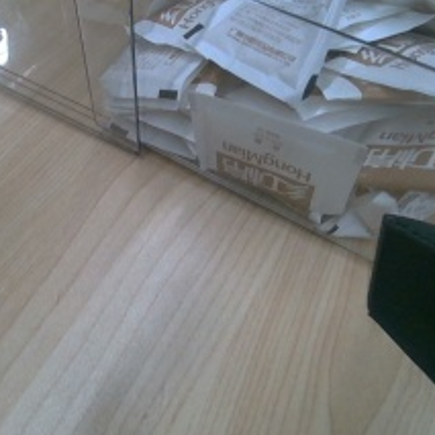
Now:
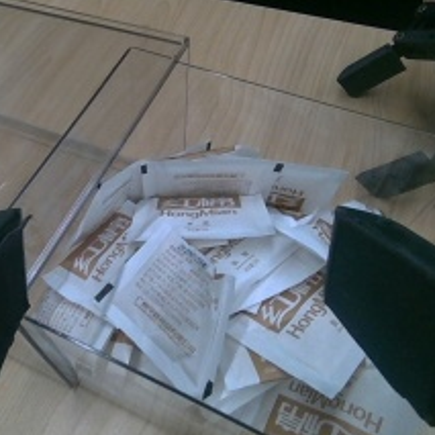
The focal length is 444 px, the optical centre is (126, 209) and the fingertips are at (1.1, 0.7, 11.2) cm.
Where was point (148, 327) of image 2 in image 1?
[241, 52]
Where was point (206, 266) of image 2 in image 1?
out of view
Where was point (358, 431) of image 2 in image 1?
out of view
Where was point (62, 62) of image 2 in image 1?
out of view
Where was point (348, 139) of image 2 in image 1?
out of view
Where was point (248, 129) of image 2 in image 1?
out of view
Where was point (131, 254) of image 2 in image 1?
out of view
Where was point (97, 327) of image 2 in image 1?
[182, 64]
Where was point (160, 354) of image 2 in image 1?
[253, 72]
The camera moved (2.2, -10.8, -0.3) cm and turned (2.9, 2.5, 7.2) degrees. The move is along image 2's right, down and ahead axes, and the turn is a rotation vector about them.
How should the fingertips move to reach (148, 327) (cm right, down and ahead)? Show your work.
In image 1: (241, 52)
Lens distortion: small
Corrected for the turn = (241, 52) rotated by (-2.9, -2.5, -7.2) degrees = (200, 67)
Shift in y = 67 - 327 = -260 px
Pixels from centre = 67 - 209 = -142 px
Depth = (focal length × move down - pixels from centre × move ahead) / shift = (444 × (-10.8) - (-142) × (-0.3)) / (-260) = (-4795.2 - 42.6) / (-260) = -4837.8 / (-260) = 18.6 cm
Right of the camera = (x - centre x) × depth / focal length = (148 - 126) × 18.6 / 444 = 0.9 cm
Down from the camera = (y - centre y) × depth / focal length = (327 - 209) × 18.6 / 444 = 4.9 cm
Offset = (right, down, depth) - fingertips = (0.9, 4.9, 18.6) - (1.1, 0.7, 11.2) = (-0.2, 4.2, 7.4) cm
Between the fingers? no
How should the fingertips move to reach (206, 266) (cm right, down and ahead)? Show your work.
In image 1: out of view, so can't triangulate
Estimated depth ≈ 18.0 cm
Right of the camera = (x - centre x) × depth / focal length = (206 - 126) × 18.0 / 444 = 3.2 cm
Down from the camera = (y - centre y) × depth / focal length = (266 - 209) × 18.0 / 444 = 2.3 cm
Offset = (right, down, depth) - fingertips = (3.2, 2.3, 18.0) - (1.1, 0.7, 11.2) = (2.1, 1.6, 6.8) cm
Between the fingers? no
